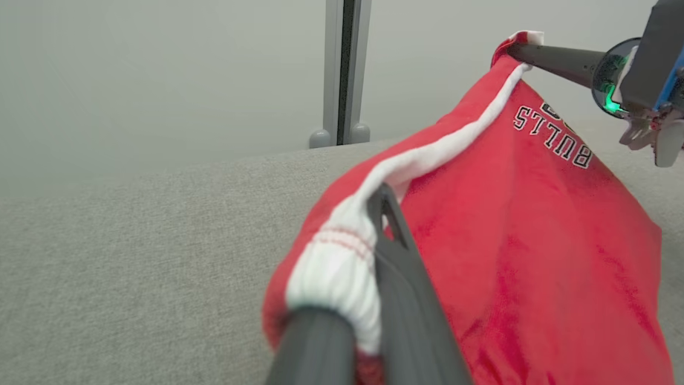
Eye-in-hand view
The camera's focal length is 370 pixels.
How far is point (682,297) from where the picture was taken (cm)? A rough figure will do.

The camera is 19cm from point (682,297).

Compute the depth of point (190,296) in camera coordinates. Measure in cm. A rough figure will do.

Looks like 19cm.

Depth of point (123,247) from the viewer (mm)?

Somewhere near 227mm.

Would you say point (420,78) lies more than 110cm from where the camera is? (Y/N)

N

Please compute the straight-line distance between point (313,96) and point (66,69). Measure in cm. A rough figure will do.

Close to 34cm.

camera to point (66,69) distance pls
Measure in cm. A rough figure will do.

About 50cm from the camera.

